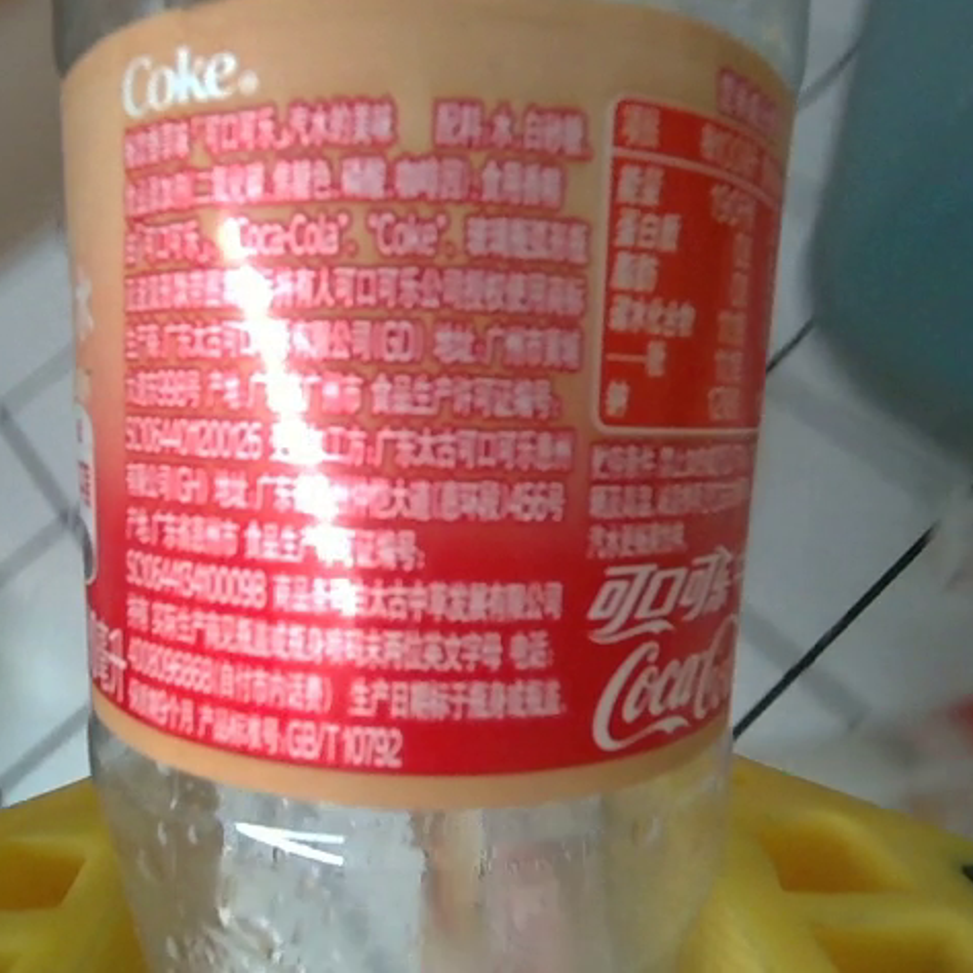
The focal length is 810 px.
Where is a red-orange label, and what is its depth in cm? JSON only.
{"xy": [425, 382], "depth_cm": 5.1}
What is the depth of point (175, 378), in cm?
5.6
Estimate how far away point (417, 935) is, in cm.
5.4
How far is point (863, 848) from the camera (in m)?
0.07
